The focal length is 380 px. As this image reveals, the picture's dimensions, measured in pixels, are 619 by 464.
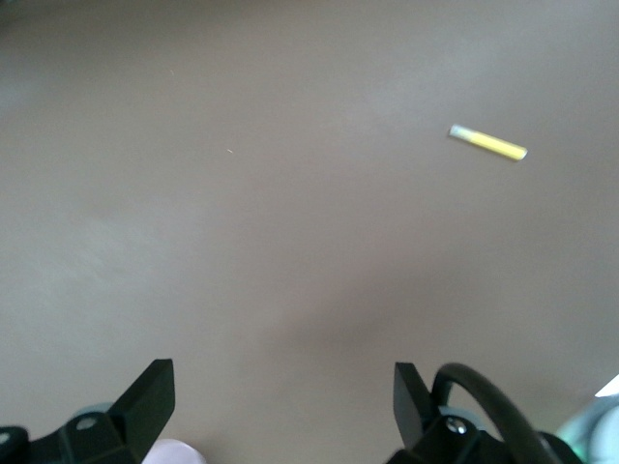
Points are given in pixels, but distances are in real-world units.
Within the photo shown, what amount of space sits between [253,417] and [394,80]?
52.6 cm

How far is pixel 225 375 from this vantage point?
487 millimetres

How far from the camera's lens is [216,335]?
0.489 metres

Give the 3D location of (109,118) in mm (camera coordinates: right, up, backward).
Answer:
(-264, 151, -486)

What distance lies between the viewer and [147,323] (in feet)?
1.553

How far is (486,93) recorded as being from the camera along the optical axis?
60.7cm

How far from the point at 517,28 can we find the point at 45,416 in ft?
2.941

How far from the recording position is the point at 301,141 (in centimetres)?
53.6

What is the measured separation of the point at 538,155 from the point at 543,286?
0.217 meters

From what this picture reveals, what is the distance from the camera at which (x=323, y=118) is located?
54.6cm

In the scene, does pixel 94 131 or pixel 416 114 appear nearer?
pixel 94 131

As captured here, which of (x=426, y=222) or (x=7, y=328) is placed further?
(x=426, y=222)

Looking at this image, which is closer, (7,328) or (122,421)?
(122,421)

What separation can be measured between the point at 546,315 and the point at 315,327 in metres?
0.377

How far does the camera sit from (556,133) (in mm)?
628

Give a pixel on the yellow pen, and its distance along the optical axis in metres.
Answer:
(487, 143), 0.593 metres

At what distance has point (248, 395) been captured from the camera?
0.490 meters

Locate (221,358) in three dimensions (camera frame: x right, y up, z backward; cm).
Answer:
(-11.9, -16.3, -48.8)
